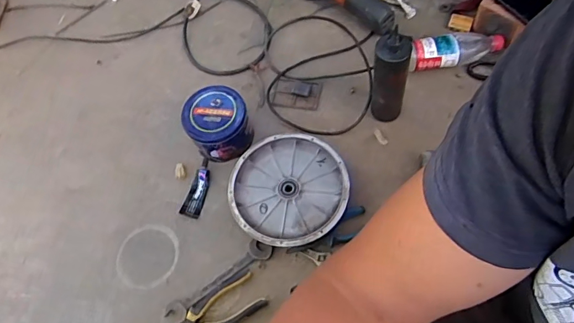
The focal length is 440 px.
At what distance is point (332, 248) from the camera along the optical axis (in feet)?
2.486

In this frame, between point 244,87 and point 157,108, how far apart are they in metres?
0.187

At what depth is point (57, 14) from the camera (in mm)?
1075

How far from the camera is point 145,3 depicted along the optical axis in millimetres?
1067

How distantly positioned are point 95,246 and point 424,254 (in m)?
0.692

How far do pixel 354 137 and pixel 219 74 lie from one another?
1.098 feet

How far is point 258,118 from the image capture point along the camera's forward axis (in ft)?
2.976

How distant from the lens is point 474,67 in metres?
0.865

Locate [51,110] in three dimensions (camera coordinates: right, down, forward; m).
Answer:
(-0.525, -0.114, 0.984)

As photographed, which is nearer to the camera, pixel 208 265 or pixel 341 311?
pixel 341 311

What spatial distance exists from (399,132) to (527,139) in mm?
592

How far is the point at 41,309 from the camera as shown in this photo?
0.772 metres

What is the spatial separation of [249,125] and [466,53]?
1.473 feet

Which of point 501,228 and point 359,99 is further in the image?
point 359,99

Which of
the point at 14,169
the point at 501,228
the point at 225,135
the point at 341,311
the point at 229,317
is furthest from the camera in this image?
the point at 14,169

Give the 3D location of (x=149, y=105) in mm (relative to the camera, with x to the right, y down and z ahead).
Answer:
(-304, -124, 974)

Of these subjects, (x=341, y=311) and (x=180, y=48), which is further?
(x=180, y=48)

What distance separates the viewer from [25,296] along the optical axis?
0.784m

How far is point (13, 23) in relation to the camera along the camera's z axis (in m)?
1.087

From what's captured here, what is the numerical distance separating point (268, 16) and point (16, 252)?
707 millimetres

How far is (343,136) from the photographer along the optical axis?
33.43 inches

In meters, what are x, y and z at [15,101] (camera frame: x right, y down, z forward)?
(-0.612, -0.135, 0.992)

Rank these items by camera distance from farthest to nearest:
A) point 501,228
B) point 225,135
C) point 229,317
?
1. point 225,135
2. point 229,317
3. point 501,228
